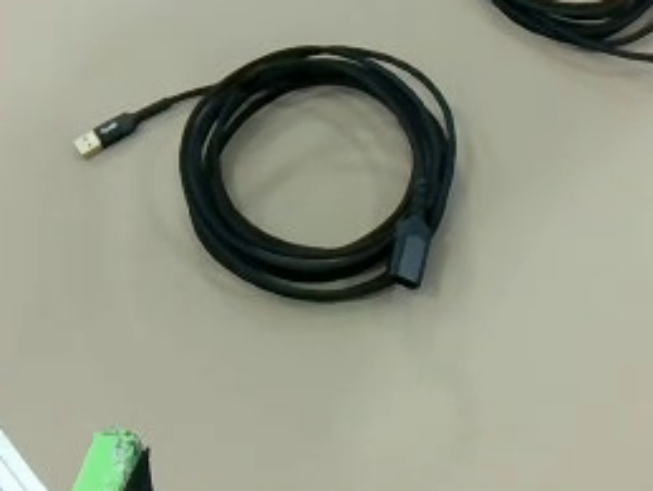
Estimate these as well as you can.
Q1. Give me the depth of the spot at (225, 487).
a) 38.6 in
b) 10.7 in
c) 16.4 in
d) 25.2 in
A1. c

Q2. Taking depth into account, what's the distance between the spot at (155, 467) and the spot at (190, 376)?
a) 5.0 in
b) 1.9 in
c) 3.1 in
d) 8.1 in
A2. b

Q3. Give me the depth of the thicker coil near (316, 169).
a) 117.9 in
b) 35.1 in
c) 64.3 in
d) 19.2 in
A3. d

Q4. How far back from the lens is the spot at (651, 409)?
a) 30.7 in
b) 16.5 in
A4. b

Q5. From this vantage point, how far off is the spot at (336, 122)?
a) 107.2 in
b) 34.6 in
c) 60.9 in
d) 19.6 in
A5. d

